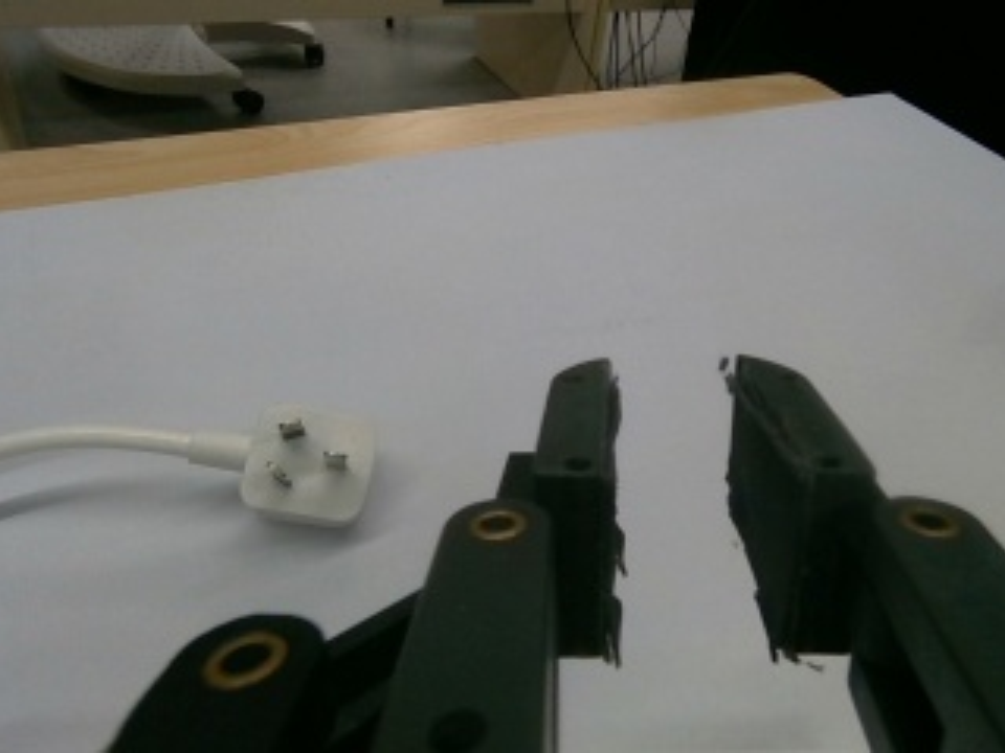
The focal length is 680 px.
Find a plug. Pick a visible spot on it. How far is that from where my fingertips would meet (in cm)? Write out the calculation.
Where the fingertips would meet: pixel (661, 422), depth ≈ 11.4 cm
Plug: pixel (312, 447), depth ≈ 21.0 cm
Ahead = object depth − fingertip depth = 21.0 − 11.4 = 9.6 cm
Right of the fingertips ≈ -10.0 cm
Down from the fingertips ≈ 1.4 cm
Distance = √(ahead² + right² + down²) = √(9.6² + (-10.0)² + 1.4²) = 13.9 cm
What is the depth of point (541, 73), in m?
1.706
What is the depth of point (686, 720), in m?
0.197
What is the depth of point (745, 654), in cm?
21.4
